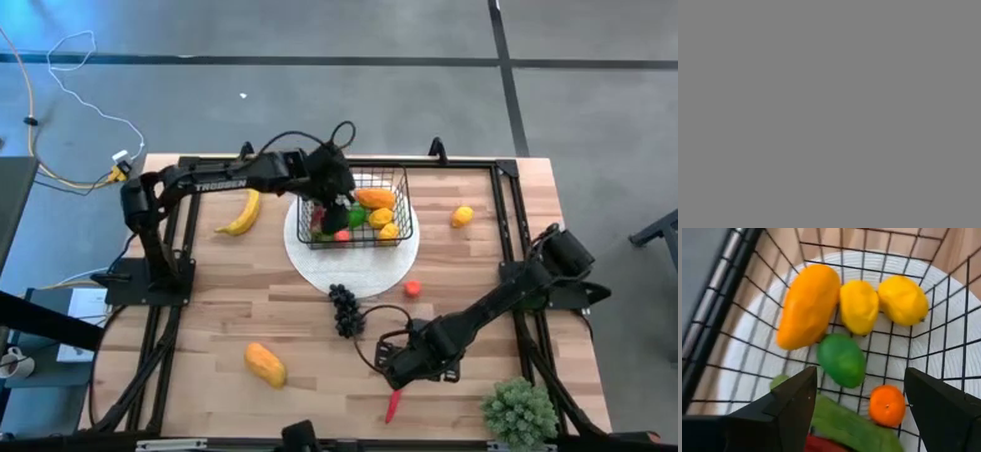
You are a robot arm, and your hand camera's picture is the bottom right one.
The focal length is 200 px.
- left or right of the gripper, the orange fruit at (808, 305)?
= left
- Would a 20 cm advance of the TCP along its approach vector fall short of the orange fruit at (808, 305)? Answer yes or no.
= no
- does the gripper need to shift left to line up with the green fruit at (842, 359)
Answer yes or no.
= yes
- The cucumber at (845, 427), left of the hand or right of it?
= left
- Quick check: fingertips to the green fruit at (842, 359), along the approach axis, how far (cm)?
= 10.2
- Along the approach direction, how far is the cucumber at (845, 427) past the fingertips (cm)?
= 6.8
